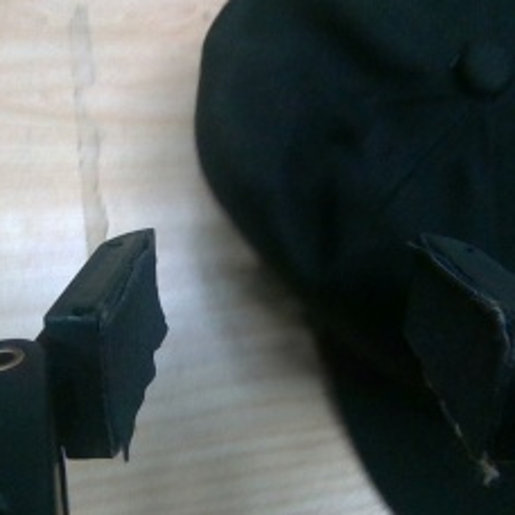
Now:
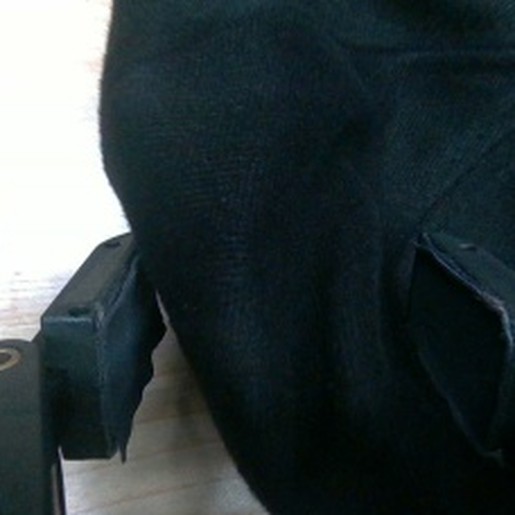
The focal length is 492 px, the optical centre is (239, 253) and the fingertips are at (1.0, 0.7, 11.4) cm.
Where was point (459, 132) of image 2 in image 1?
[409, 139]
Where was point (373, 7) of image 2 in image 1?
[350, 68]
